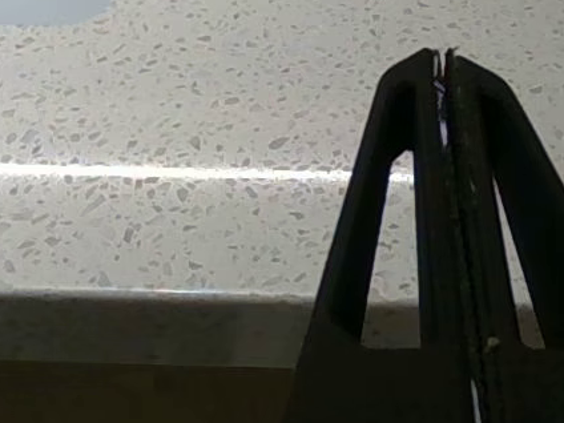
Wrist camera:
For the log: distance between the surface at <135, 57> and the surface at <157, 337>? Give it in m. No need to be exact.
Roughly 0.10 m in a straight line.

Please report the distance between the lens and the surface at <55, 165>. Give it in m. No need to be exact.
Maybe 0.26 m.

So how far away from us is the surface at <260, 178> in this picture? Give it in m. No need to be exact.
Depth: 0.25 m.

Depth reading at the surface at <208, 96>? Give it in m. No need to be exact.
It's 0.28 m away.

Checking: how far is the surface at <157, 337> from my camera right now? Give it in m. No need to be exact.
I'd say 0.24 m.

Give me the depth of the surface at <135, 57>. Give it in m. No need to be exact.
It's roughly 0.30 m from the lens.

